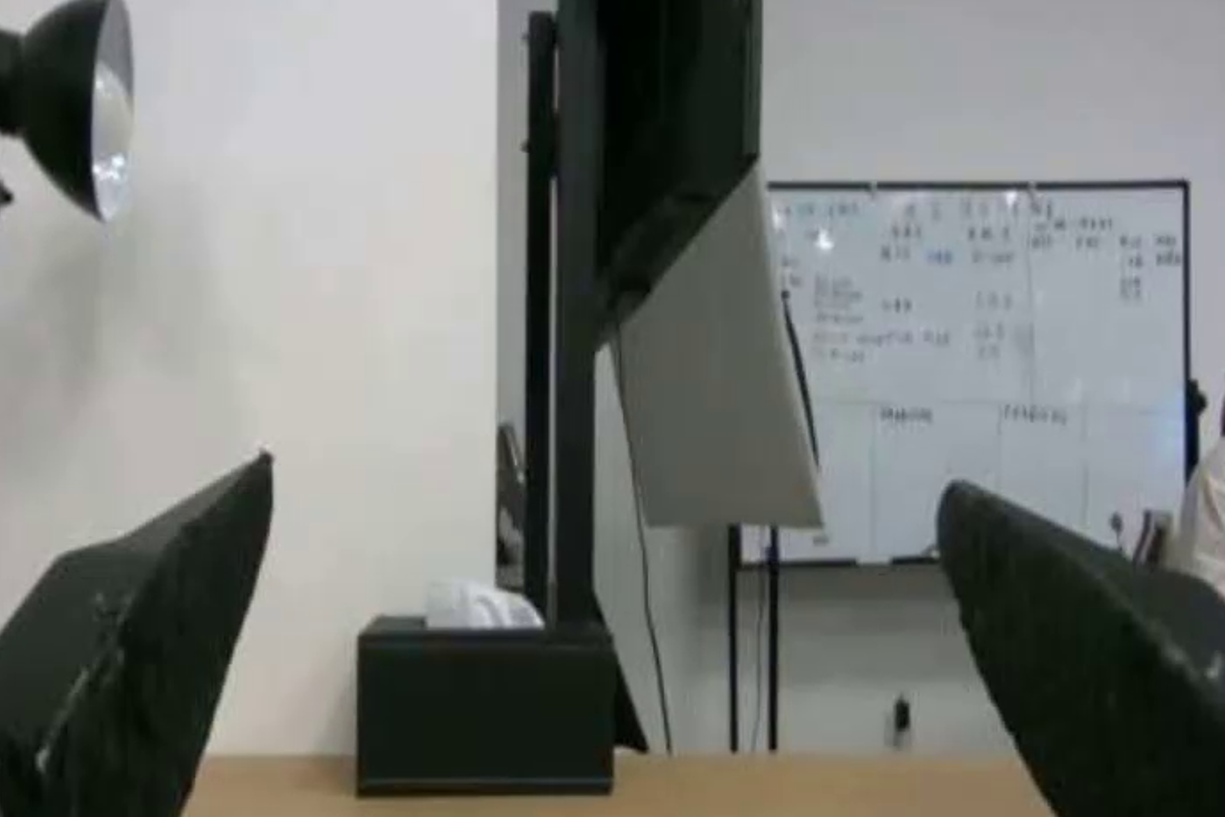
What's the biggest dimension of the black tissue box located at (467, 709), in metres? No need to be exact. It's 0.20 metres long.
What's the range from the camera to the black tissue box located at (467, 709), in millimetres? Its depth is about 662 millimetres.
